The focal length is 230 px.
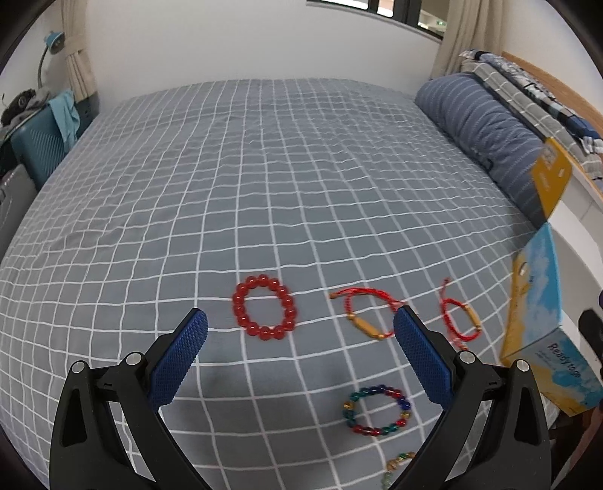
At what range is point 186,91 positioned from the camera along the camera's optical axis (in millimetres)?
663

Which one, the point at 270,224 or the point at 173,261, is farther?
the point at 270,224

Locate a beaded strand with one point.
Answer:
[400, 462]

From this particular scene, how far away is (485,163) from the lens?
0.561m

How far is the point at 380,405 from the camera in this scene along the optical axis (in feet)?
0.583

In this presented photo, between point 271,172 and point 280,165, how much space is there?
0.032 meters

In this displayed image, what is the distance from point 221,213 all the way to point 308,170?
19.4cm

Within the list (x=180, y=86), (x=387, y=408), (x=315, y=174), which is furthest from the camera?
(x=180, y=86)

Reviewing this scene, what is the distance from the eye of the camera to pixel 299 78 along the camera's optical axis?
0.801 meters

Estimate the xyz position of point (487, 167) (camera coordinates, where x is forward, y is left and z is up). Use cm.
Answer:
(56.2, -63.9, 27.4)

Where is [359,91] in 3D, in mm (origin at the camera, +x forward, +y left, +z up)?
(765, -243, 633)

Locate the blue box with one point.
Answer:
[558,362]

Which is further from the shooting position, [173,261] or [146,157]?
[146,157]

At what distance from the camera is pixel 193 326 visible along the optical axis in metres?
0.092

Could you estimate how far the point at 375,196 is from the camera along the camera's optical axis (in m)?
0.396

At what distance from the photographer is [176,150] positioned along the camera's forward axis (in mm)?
468

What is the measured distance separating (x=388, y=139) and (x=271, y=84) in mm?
517

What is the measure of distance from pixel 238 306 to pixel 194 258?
9.2 centimetres

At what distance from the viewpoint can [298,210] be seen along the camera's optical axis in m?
0.352
